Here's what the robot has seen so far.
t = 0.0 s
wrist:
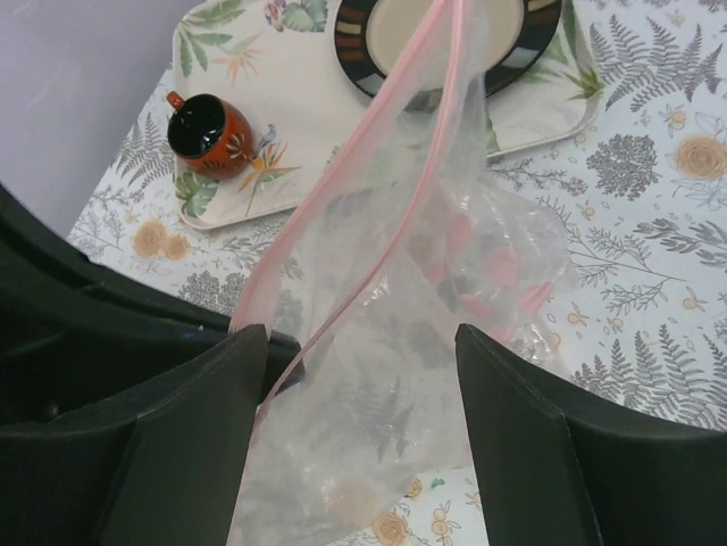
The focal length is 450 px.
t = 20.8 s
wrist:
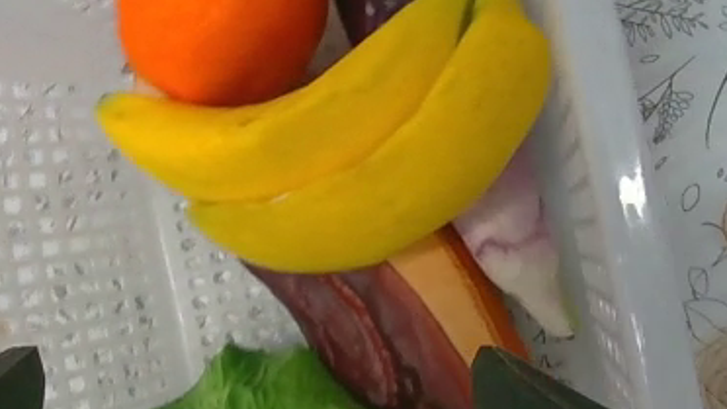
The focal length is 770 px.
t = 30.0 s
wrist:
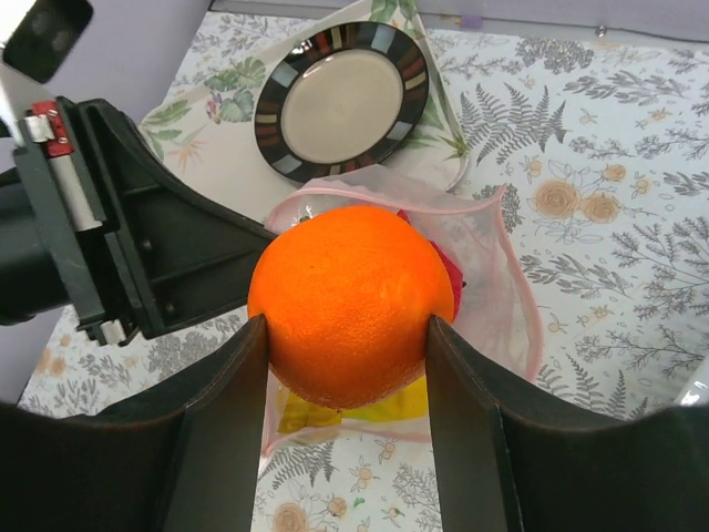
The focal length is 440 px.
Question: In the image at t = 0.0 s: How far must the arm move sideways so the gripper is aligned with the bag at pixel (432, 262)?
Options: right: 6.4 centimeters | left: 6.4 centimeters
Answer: right: 6.4 centimeters

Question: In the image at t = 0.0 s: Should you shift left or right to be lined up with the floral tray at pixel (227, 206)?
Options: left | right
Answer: left

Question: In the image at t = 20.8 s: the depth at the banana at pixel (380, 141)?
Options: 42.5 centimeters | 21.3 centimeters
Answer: 21.3 centimeters

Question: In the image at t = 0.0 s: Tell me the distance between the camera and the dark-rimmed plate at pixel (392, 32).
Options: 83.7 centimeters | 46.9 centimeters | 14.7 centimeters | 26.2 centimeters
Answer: 46.9 centimeters

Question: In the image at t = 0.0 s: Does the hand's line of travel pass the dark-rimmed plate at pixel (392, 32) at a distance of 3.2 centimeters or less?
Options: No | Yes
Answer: No

